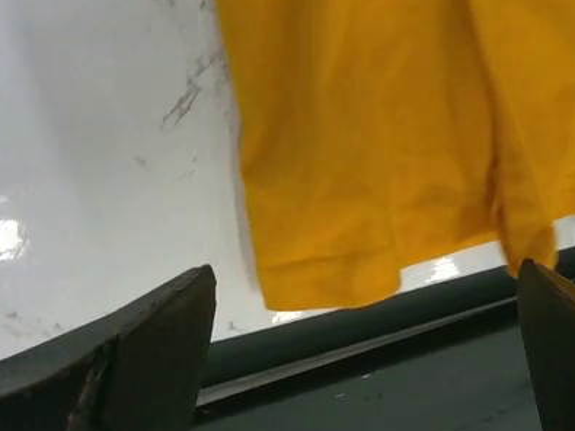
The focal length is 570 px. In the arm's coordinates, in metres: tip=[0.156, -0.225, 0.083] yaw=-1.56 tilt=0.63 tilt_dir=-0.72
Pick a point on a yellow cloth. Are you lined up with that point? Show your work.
Yellow cloth: at (440, 21)
Going straight down, the gripper lands at: (290, 200)
Error right in the picture ≈ 0.063 m
Error up in the picture ≈ 0.055 m
Picture right, in the arm's axes = (cos(yaw), sin(yaw)) = (cos(-1.56), sin(-1.56)) = (0.011, -1.000)
Picture up, in the arm's axes = (-sin(yaw), cos(yaw)) = (1.000, 0.011)
Move = error right · picture right + error up · picture up = 0.063 · (0.011, -1.000) + 0.055 · (1.000, 0.011) = (0.056, -0.062) m
New position = tip + move = (0.156, -0.225) + (0.056, -0.062) = (0.212, -0.287) m
Length of the move = √(0.056² + (-0.062)²) = 0.084 m
Lined up (within 0.02 m)? 0.084 ≥ 0.02, so no
